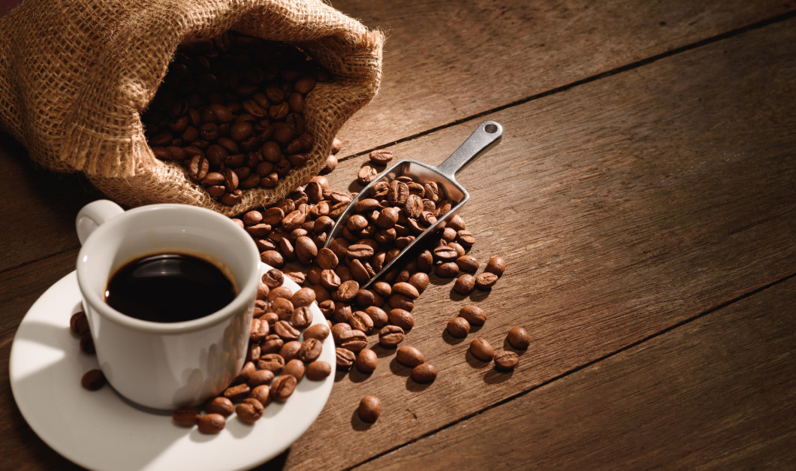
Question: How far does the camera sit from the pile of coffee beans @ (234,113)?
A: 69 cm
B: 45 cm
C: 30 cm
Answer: B: 45 cm

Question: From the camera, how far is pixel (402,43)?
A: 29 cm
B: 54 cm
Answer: B: 54 cm

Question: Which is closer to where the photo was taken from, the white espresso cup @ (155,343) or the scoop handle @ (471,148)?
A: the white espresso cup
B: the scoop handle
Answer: A: the white espresso cup

